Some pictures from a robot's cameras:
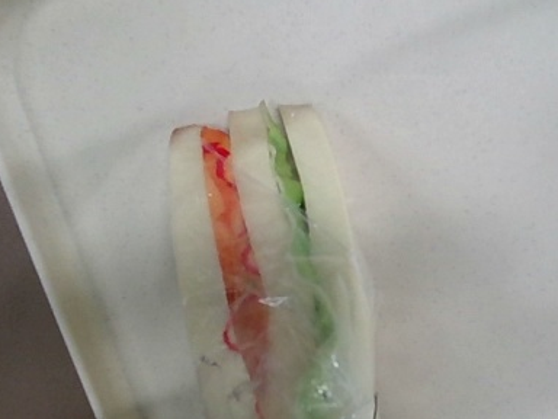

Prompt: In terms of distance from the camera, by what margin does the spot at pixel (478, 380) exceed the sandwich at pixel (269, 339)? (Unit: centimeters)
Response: Approx. 7.2 centimetres

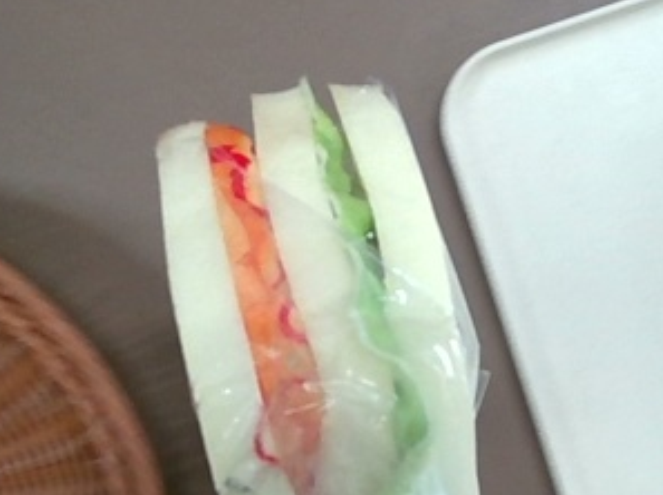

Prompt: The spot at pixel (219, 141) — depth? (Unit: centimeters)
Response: Approx. 15.6 centimetres

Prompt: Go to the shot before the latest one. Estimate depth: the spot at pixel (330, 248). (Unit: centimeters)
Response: Approx. 13.7 centimetres

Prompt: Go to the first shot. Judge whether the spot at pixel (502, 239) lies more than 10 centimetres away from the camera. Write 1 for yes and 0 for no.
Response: 1

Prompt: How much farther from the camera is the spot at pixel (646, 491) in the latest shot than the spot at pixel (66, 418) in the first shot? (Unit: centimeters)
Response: 16.5 centimetres

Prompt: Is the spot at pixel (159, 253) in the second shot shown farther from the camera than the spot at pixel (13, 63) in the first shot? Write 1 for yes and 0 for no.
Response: 1

